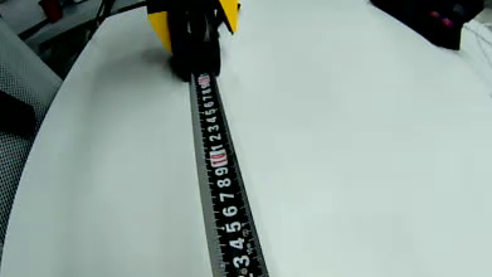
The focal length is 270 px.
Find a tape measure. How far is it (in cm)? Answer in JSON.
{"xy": [235, 253], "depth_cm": 13.7}
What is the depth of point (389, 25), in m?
0.354
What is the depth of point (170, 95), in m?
0.241
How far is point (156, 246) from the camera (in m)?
0.150
